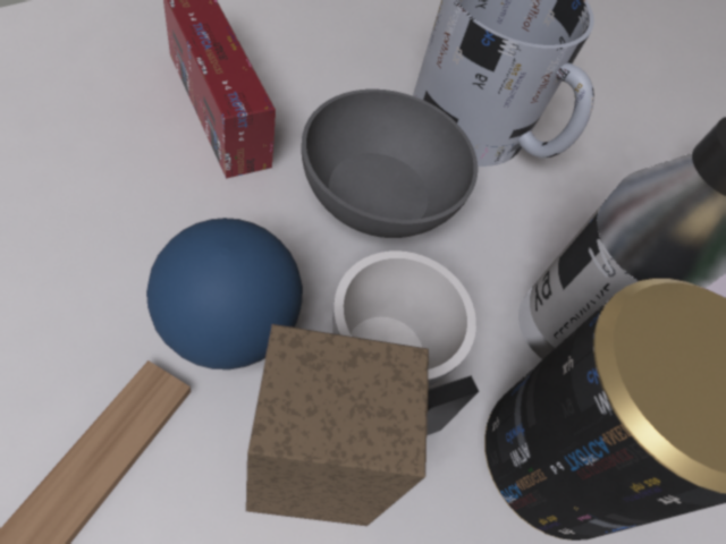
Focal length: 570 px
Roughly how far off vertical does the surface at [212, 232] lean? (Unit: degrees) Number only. 68
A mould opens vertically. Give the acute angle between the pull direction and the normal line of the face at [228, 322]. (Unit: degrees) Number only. 50
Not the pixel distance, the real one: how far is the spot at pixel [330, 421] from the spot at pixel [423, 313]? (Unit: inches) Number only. 4.9
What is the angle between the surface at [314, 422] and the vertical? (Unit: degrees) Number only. 90
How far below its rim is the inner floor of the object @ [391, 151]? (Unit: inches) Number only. 1.3
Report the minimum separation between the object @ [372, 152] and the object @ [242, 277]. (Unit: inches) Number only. 1.5
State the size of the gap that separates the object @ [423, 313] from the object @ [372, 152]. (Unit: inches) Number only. 0.8
